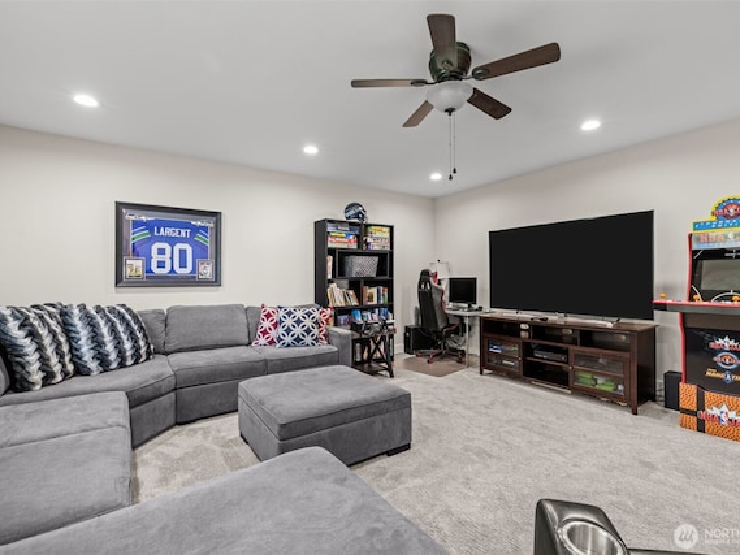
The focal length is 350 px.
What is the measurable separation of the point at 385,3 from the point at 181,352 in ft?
10.1

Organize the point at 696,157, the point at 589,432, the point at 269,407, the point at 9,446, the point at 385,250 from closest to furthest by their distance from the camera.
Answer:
the point at 9,446, the point at 269,407, the point at 589,432, the point at 696,157, the point at 385,250

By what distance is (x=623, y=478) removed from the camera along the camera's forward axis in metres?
1.95

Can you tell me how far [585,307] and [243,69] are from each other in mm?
3558

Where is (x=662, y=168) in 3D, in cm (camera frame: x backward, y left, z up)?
(-327, -277, 103)

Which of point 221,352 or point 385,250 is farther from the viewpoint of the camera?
point 385,250

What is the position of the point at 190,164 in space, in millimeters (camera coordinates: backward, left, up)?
(-3767, 1894, 1196)

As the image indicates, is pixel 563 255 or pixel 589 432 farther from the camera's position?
pixel 563 255

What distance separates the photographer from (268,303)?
4226mm

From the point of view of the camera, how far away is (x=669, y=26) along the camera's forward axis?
1.80 meters

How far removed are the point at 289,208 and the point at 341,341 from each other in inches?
72.6

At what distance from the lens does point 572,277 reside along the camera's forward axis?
3.57m

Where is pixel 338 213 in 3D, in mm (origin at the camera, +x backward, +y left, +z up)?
(-4780, 419, 862)

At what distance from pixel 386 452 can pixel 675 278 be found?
10.1 ft

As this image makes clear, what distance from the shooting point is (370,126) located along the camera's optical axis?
3.02 metres

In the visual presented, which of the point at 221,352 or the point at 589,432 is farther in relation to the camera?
the point at 221,352

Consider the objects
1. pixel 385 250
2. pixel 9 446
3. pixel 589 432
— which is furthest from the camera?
pixel 385 250

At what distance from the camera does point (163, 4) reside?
66.6 inches

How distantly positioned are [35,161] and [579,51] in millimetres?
4193

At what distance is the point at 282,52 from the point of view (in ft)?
6.67

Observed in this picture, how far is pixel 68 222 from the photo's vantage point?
3.19m

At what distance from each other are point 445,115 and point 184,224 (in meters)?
2.78

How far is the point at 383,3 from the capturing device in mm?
1665
